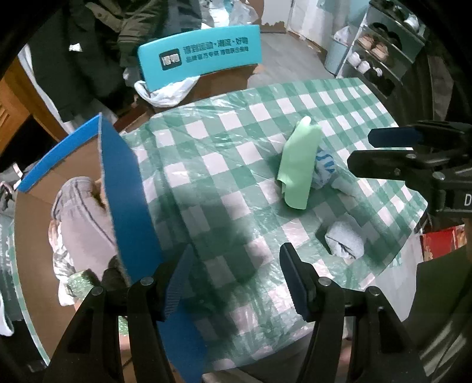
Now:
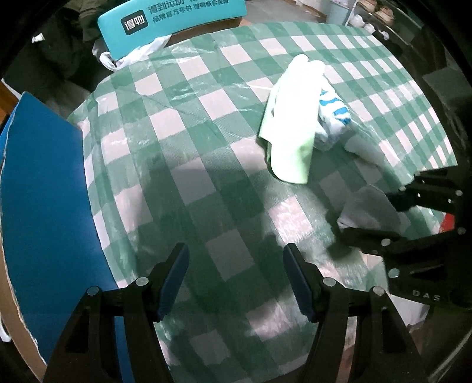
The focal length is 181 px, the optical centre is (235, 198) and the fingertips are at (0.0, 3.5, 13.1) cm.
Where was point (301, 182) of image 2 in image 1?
[302, 208]
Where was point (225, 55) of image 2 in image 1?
[252, 112]
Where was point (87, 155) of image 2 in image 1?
[146, 177]
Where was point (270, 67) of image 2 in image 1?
[283, 124]
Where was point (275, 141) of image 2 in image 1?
[288, 183]
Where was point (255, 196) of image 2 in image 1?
[273, 217]
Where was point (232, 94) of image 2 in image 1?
[258, 147]
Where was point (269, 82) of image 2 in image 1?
[283, 138]
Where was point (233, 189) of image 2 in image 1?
[260, 212]
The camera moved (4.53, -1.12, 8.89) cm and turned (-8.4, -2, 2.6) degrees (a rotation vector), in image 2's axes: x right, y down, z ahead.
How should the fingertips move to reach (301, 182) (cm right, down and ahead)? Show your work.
In image 1: (302, 208)
Lens distortion: small
Without the rotation = (302, 208) rotated by (8.4, 2, -2.6) degrees = (309, 178)
Disparity in x = 309 - 301 = 8 px, too small to triangulate
Estimated depth ≈ 15.0 cm
Right of the camera ≈ 5.8 cm
Down from the camera ≈ -1.4 cm
From the fingertips = (right, down, depth) - fingertips = (5.8, -1.4, 15.0) - (0.0, 3.5, 13.1) = (5.8, -4.9, 1.9) cm
Would the fingertips close on that exact spot? no
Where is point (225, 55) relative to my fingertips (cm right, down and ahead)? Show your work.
In image 1: (252, 112)
Lens distortion: too large to triangulate
Estimated depth ≈ 17.8 cm
Right of the camera ≈ -1.3 cm
Down from the camera ≈ -18.4 cm
From the fingertips = (right, down, depth) - fingertips = (-1.3, -18.4, 17.8) - (0.0, 3.5, 13.1) = (-1.3, -21.9, 4.7) cm
Would the fingertips close on that exact spot? no
